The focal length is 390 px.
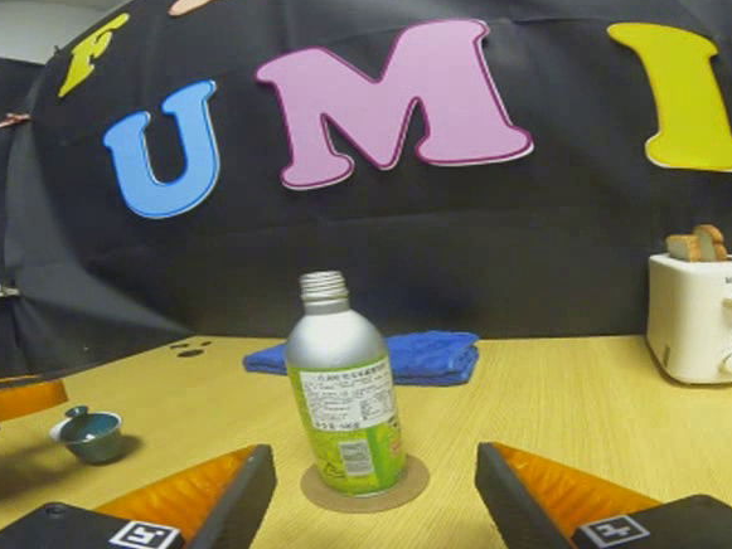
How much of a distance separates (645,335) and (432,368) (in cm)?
34.7

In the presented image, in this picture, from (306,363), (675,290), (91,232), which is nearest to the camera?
(306,363)

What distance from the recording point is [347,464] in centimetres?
22.3

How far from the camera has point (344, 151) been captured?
0.52 m

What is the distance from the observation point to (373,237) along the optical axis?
1.839ft

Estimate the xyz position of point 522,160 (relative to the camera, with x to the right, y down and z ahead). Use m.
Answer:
(0.203, -0.178, 0.451)

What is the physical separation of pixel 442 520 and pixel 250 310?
0.57 meters

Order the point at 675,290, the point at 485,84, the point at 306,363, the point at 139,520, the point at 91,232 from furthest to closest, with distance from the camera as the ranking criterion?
the point at 91,232, the point at 485,84, the point at 675,290, the point at 306,363, the point at 139,520

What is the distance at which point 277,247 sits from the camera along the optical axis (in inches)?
24.34

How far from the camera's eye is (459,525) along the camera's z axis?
18.0 cm

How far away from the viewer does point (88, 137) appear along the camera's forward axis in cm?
59.9

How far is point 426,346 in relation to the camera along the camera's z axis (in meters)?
0.51

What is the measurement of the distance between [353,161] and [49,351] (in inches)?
33.24

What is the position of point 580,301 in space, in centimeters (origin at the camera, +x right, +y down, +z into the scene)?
(31.0, 3.4, 48.9)

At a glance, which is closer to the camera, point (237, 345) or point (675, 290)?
point (675, 290)

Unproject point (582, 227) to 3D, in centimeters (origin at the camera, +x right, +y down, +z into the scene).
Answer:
(29.2, -8.4, 45.2)

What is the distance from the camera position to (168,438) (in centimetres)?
33.6

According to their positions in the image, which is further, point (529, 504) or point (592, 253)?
point (592, 253)

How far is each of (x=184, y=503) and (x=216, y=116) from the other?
2.124 feet

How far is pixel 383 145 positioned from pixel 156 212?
457mm

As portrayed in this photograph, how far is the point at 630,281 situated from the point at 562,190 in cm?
17.8

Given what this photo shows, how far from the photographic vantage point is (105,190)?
646 mm
